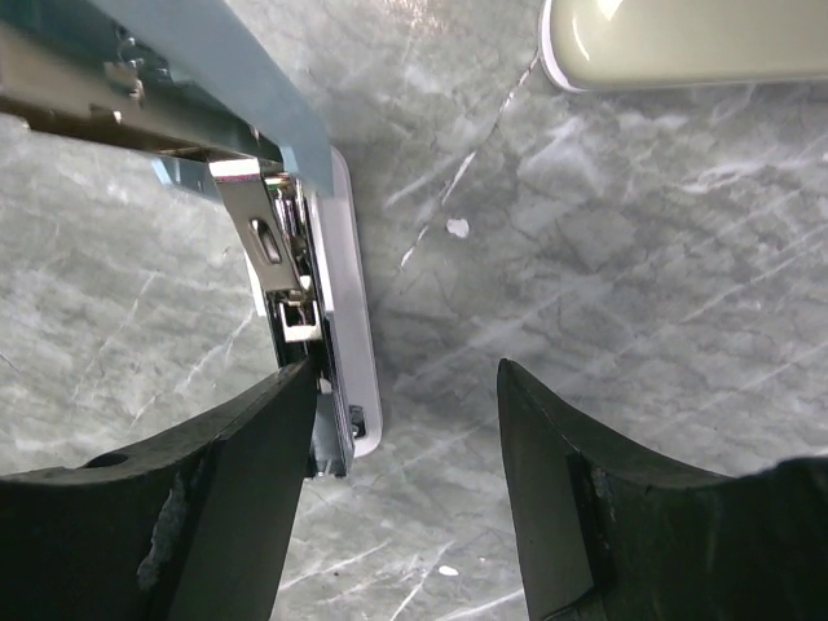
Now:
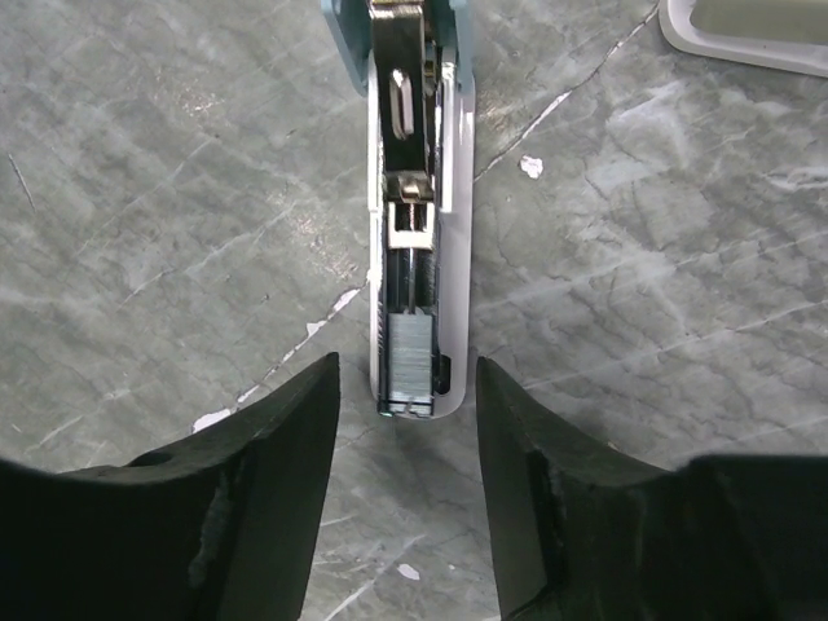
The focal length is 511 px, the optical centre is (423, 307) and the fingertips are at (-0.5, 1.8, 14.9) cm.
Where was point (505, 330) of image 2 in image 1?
[474, 371]
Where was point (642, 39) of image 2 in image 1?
[531, 85]
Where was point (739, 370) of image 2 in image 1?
[688, 355]
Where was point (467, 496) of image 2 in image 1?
[480, 505]
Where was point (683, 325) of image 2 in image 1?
[631, 330]
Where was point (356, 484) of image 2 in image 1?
[383, 518]
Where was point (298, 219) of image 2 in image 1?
[260, 323]
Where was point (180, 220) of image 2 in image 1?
[154, 349]
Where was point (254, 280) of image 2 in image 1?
[239, 382]
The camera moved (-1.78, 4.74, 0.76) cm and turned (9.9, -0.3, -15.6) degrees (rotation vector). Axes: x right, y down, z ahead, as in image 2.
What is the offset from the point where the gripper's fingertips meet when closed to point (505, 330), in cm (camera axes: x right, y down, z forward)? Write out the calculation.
Match in image 1: (474, 371)
Lens distortion: small
With the camera's turn undone = (474, 371) rotated by (-9.9, 0.3, 15.6) degrees = (447, 475)
Shift in y = 475 - 330 = 145 px
Pixels from centre = 475 - 307 = 168 px
Depth = (focal length * move down - pixels from centre * move ahead) / shift = (511 * 4.74 - 168 * 0.76) / 145 = (2422.14 - 127.68) / 145 = 2294.46 / 145 = 15.8 cm
Right of the camera = (x - centre x) * depth / focal length = (505 - 423) * 15.8 / 511 = 2.5 cm
Down from the camera = (y - centre y) * depth / focal length = (330 - 307) * 15.8 / 511 = 0.7 cm
Offset = (right, down, depth) - fingertips = (2.5, 0.7, 15.8) - (-0.5, 1.8, 14.9) = (3.0, -1.1, 0.9) cm
Between the fingers? maybe
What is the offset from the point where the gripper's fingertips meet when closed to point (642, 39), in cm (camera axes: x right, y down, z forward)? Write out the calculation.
Match in image 1: (531, 85)
Lens distortion: small
With the camera's turn undone = (531, 85) rotated by (-9.9, 0.3, 15.6) degrees = (570, 217)
Shift in y = 217 - 39 = 178 px
Pixels from centre = 217 - 307 = -90 px
Depth = (focal length * move down - pixels from centre * move ahead) / shift = (511 * 4.74 - (-90) * 0.76) / 178 = (2422.14 - (-68.4)) / 178 = 2490.54 / 178 = 14.0 cm
Right of the camera = (x - centre x) * depth / focal length = (642 - 423) * 14.0 / 511 = 6.0 cm
Down from the camera = (y - centre y) * depth / focal length = (39 - 307) * 14.0 / 511 = -7.3 cm
Offset = (right, down, depth) - fingertips = (6.0, -7.3, 14.0) - (-0.5, 1.8, 14.9) = (6.5, -9.1, -0.9) cm
Between the fingers? no
